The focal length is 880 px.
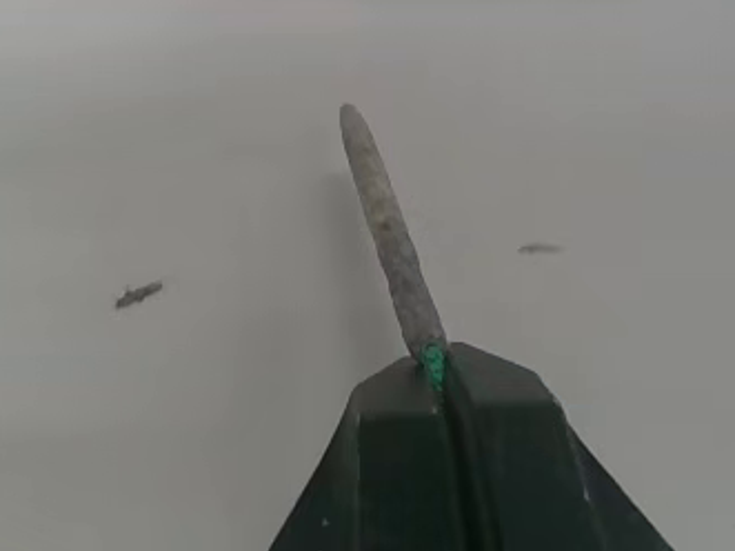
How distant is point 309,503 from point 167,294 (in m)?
0.07

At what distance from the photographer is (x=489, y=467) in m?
0.07

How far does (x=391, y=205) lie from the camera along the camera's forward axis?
0.444ft

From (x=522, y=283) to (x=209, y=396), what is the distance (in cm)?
4.9

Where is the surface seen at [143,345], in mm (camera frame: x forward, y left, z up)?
(126, 32, -10)

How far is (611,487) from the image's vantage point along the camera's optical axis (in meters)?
0.07

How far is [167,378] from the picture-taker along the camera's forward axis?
0.402 ft

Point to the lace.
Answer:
(396, 238)

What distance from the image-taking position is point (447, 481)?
6.9 centimetres

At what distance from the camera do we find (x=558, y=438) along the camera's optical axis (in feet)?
0.23

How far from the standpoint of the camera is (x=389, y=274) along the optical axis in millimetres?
126

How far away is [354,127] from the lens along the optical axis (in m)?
0.15

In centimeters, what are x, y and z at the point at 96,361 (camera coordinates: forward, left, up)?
(12.4, 3.9, -1.2)
